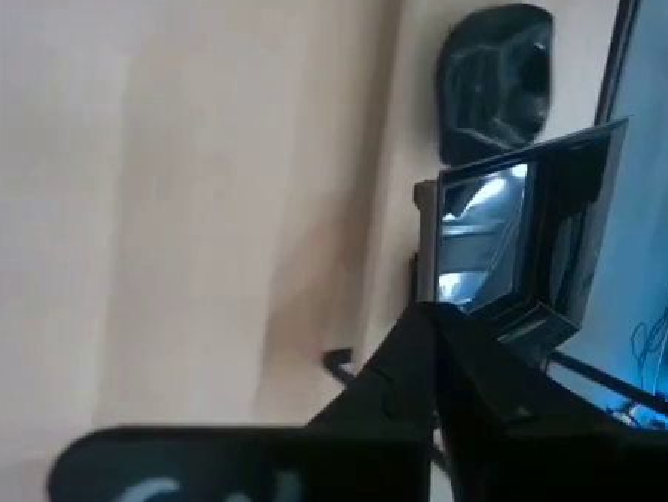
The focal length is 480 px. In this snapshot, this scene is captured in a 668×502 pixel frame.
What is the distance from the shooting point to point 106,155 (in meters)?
0.216

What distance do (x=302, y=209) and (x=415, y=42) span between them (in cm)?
11.8

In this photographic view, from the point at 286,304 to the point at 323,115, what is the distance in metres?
0.105

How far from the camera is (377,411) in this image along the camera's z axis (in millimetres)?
62

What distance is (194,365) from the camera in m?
0.256

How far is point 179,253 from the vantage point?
0.789ft

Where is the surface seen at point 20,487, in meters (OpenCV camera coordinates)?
(-0.138, 0.105, 0.225)

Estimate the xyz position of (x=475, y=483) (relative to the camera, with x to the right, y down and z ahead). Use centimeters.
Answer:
(2.1, 3.4, 7.0)

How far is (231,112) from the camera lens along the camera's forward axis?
240 mm

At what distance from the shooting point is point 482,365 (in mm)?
74

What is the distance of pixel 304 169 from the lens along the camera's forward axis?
0.872ft

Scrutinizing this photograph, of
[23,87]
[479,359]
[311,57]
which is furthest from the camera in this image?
[311,57]

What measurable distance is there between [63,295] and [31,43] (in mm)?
101

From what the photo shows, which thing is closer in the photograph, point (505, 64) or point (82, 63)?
point (82, 63)

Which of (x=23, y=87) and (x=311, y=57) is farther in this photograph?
(x=311, y=57)

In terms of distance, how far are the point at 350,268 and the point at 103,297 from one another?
132mm

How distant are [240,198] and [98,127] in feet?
0.225

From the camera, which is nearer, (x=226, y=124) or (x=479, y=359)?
(x=479, y=359)

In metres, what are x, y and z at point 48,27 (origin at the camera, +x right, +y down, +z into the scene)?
(-0.109, -0.086, 0.197)

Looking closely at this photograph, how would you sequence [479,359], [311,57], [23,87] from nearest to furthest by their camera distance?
[479,359]
[23,87]
[311,57]

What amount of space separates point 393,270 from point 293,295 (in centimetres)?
7.0

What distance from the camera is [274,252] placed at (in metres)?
0.267

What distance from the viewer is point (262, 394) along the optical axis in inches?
11.04
